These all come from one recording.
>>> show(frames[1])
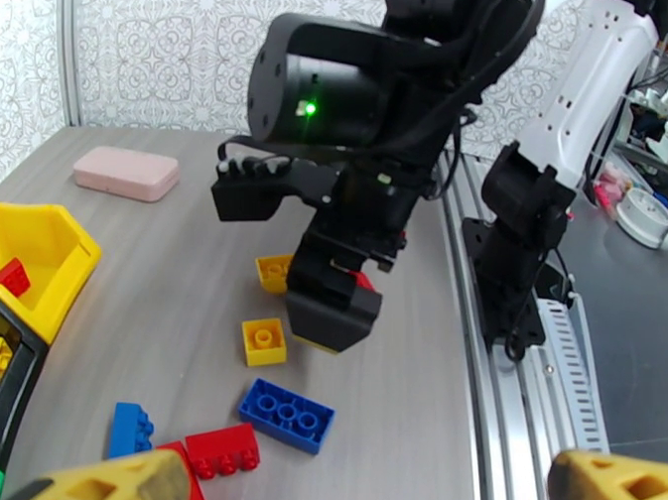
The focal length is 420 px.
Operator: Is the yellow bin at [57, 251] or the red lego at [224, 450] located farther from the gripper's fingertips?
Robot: The yellow bin
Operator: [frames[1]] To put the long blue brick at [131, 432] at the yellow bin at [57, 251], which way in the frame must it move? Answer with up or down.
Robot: Up
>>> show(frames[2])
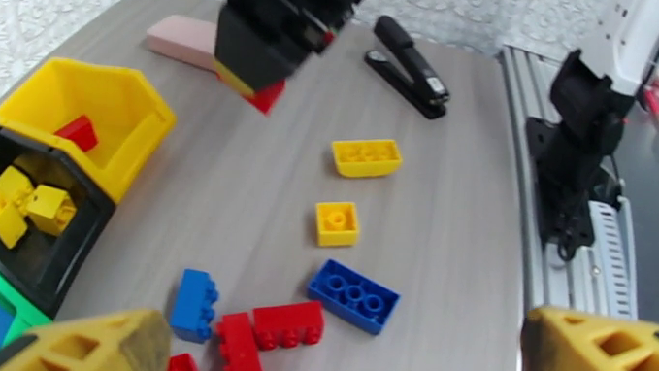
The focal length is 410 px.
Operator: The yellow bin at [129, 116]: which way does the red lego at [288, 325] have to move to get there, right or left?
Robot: Left
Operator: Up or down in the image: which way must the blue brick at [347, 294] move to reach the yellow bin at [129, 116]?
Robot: Up
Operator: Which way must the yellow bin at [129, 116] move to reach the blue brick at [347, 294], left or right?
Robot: Right
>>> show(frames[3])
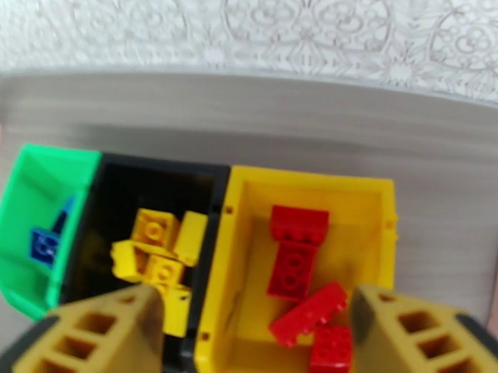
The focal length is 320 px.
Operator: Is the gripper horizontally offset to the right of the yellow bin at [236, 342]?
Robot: Yes
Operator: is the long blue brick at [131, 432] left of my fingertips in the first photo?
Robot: Yes
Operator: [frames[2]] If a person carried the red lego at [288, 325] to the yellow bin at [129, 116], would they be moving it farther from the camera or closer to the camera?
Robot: Farther
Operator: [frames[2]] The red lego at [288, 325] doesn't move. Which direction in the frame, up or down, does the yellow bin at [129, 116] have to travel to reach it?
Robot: Down
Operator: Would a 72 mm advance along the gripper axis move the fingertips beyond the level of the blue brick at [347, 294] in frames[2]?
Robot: No
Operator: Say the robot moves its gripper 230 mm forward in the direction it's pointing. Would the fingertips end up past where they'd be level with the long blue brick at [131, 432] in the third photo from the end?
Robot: Yes
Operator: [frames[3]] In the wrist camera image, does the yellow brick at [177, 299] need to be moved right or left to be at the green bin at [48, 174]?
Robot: Left
